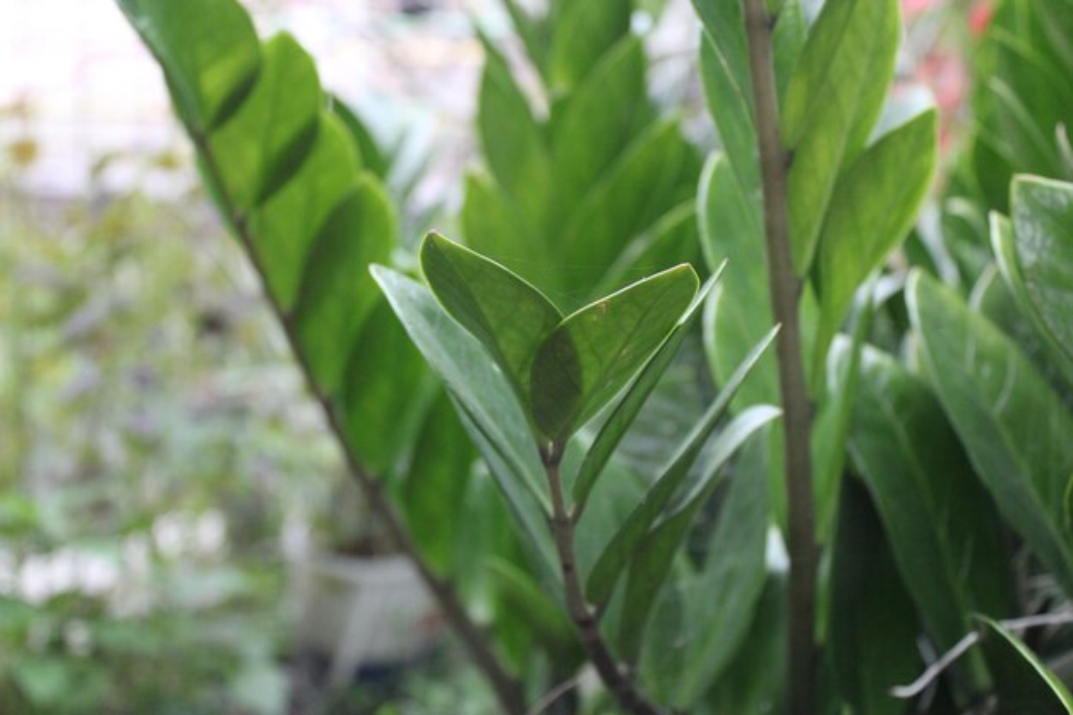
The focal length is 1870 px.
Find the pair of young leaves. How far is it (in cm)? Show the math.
Position in the image: (557, 340)
Edge pixels: (434, 292), (647, 357)
Span in pixels = √((647 − 434)² + (357 − 292)²) = 223 px
Actual span ≈ 4.5 cm
Distance = focal length × actual span / span in pixels = 1870 × 4.5 / 223 = 37.7 cm
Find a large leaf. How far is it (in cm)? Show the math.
Position in the image: (928, 501)
Edge pixels: (869, 350), (979, 683)
Span in pixels = √((979 − 869)² + (683 − 350)²) = 351 px
Actual span ≈ 9.3 cm
Distance = focal length × actual span / span in pixels = 1870 × 9.3 / 351 = 49.5 cm
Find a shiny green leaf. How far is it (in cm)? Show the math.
Position in the image: (871, 220)
Edge pixels: (813, 381), (923, 114)
Span in pixels = √((923 − 813)² + (381 − 114)²) = 289 px
Actual span ≈ 7.1 cm
Distance = focal length × actual span / span in pixels = 1870 × 7.1 / 289 = 45.9 cm
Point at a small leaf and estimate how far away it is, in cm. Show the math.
Position in the image: (664, 486)
Edge pixels: (588, 599), (777, 328)
Span in pixels = √((777 − 588)² + (599 − 328)²) = 330 px
Actual span ≈ 7.5 cm
Distance = focal length × actual span / span in pixels = 1870 × 7.5 / 330 = 42.5 cm
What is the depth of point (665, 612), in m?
0.520
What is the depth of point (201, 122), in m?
0.517
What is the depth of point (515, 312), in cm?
37.8
